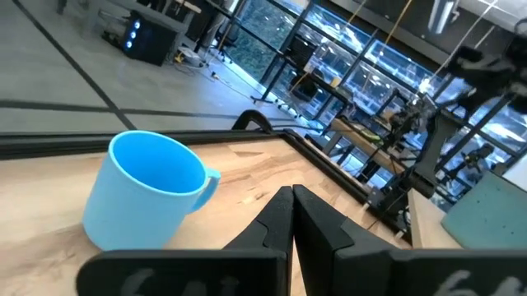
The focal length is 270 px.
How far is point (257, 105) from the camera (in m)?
4.53
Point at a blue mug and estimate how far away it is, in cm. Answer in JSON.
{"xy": [152, 205], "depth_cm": 21.1}
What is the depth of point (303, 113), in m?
4.70
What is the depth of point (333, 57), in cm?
452.8
